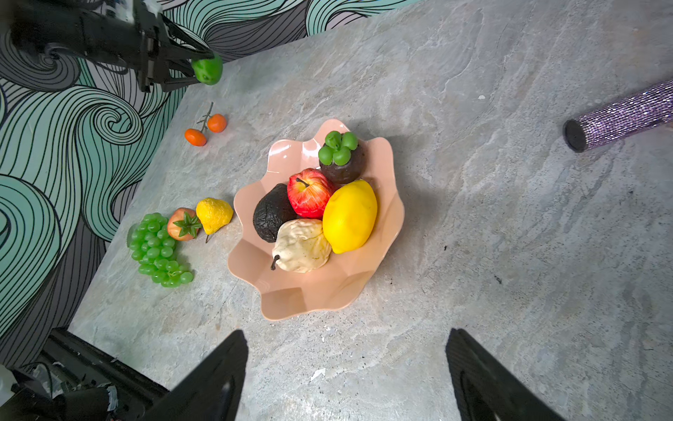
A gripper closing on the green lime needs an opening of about 47 mm.
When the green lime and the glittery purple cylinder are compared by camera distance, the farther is the green lime.
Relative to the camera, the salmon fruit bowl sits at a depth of 273 mm.
